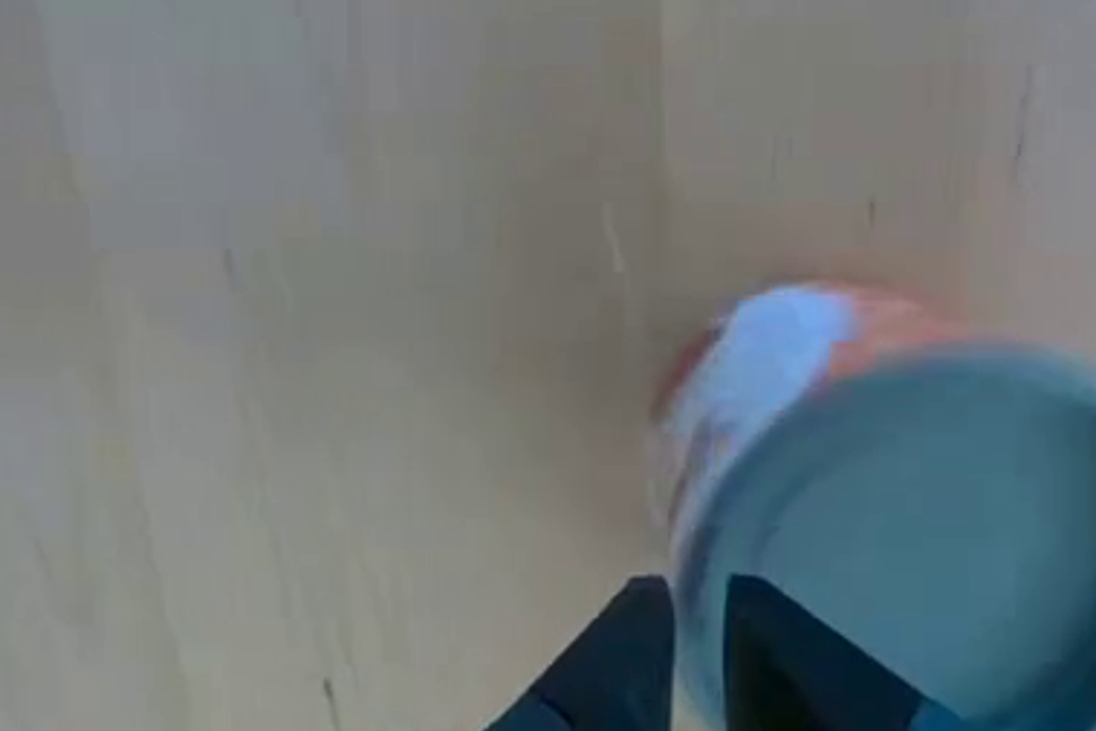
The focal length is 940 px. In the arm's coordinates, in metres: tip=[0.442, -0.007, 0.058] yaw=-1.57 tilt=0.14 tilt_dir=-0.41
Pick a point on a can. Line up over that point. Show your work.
Can: pixel (909, 469)
Going straight down, the gripper lands at: (648, 493)
Offset right in the image ≈ 0.028 m
Offset up in the image ≈ 0.016 m
Image right, in the arm's axes = (cos(yaw), sin(yaw)) = (cos(-1.57), sin(-1.57)) = (0.001, -1.000)
Image up, in the arm's axes = (-sin(yaw), cos(yaw)) = (1.000, 0.001)
Move = offset right * image right + offset up * image up = 0.028 * (0.001, -1.000) + 0.016 * (1.000, 0.001) = (0.016, -0.028) m
Target = tip + move = (0.442, -0.007) + (0.016, -0.028) = (0.458, -0.035) m
Length of the move = sqrt(0.016^2 + (-0.028)^2) = 0.032 m
Lined up before moving (within 0.02 m)? 0.032 >= 0.02, so no
